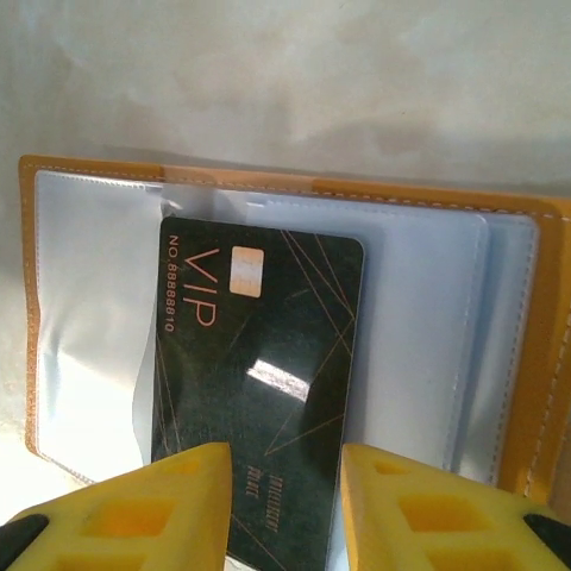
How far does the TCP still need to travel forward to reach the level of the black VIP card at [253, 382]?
0.9 in

